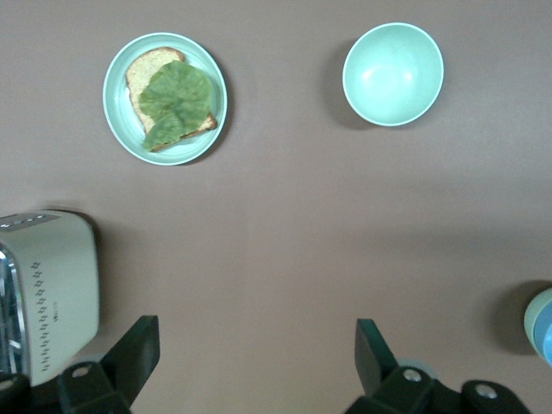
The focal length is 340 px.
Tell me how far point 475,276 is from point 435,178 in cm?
17.9

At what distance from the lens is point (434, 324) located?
0.570 meters

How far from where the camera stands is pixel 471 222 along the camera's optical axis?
534mm

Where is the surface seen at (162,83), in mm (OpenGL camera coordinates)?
(-177, 194, -507)

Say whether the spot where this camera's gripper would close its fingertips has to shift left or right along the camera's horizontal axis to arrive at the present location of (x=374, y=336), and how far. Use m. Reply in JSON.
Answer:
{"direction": "right", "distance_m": 0.048}

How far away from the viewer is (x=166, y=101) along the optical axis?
0.511 metres

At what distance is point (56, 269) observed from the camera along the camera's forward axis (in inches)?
19.25

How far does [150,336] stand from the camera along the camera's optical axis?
0.465 feet

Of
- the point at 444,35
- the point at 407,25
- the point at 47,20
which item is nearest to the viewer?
the point at 407,25

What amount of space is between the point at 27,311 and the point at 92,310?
143 mm

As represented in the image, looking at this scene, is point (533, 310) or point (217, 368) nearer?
point (533, 310)

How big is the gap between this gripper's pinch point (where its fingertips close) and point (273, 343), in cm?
47.4

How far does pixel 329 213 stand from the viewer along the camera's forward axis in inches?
21.68

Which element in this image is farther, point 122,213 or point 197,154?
point 122,213

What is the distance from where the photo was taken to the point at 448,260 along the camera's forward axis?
0.548 metres

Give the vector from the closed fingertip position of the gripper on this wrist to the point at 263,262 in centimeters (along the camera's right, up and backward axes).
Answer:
(-1.6, -2.7, -41.2)

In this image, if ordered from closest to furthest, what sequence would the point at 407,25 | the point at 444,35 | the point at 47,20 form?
the point at 407,25 < the point at 444,35 < the point at 47,20

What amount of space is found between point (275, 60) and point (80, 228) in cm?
42.0

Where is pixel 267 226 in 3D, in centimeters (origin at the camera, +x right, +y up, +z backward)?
(-1.8, -2.6, -56.4)

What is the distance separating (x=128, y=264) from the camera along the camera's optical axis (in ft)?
1.967

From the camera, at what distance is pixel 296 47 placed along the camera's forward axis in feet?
1.671

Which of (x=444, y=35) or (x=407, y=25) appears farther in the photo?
(x=444, y=35)

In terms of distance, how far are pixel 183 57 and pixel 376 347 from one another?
0.515m

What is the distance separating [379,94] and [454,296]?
1.163 ft

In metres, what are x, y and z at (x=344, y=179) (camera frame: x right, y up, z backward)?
(0.106, 0.050, -0.539)

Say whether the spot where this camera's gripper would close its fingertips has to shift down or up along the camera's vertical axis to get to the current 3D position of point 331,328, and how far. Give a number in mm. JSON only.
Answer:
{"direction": "down", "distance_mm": 145}

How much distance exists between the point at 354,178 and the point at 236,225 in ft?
0.686
